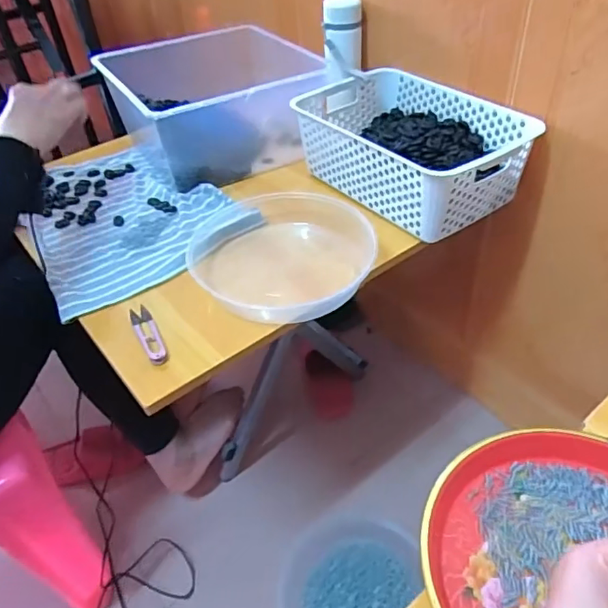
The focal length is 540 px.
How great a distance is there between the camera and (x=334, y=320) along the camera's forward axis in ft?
4.607

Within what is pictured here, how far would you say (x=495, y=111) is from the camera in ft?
2.632

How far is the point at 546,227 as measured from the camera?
32.95 inches

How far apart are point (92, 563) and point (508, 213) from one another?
2.772 feet

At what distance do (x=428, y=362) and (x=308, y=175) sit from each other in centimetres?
52.3

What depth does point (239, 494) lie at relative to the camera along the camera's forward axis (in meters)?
1.019

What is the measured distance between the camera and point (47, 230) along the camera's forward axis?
0.845 meters

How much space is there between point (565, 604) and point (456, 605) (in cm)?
11.3

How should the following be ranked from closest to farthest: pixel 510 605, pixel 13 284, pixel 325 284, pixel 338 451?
pixel 510 605 → pixel 325 284 → pixel 13 284 → pixel 338 451

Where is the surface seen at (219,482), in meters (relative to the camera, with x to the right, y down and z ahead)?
(-0.159, 0.336, 1.023)

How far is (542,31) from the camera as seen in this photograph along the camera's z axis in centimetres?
72.5

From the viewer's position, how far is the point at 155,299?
2.243 ft

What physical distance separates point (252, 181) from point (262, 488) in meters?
0.570

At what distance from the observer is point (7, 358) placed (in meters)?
0.833

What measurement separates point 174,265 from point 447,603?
1.693ft

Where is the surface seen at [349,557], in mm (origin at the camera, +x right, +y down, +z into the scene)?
(71, 401, 859)

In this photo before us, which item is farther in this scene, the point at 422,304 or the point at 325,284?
the point at 422,304

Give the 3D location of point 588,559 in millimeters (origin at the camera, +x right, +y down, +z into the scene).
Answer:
(159, 143, 305)

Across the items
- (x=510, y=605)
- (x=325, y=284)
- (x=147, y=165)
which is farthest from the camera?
(x=147, y=165)

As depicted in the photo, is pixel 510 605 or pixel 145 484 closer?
pixel 510 605

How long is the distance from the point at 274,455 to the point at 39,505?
0.462 meters

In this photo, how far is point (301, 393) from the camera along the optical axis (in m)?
1.158

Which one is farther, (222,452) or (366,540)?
(222,452)
